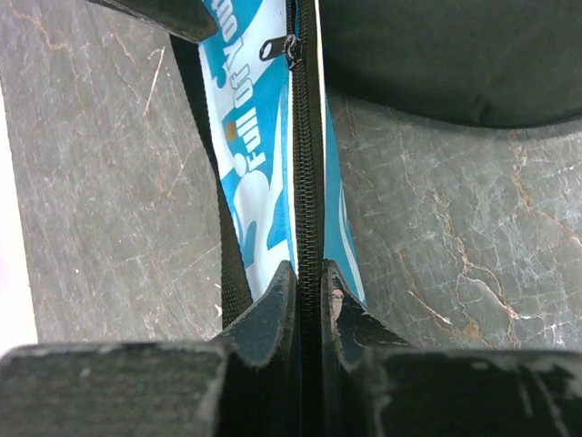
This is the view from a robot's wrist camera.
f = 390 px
<question>Okay, how far behind the surface at x=493, y=119 does the surface at x=13, y=39 sit in cm?</question>
<answer>34.1 centimeters</answer>
<question>i need the depth for the surface at x=129, y=144
Measure in cm.</question>
<answer>42.2 centimeters</answer>
<question>does the surface at x=412, y=107 exceed 31 centimeters in distance from the camera</question>
<answer>No</answer>
<question>What depth does the camera see the surface at x=62, y=158 at in cm?</question>
<answer>49.5 centimeters</answer>
<question>What depth does the camera see the surface at x=46, y=180 at in cm?</question>
<answer>51.8 centimeters</answer>
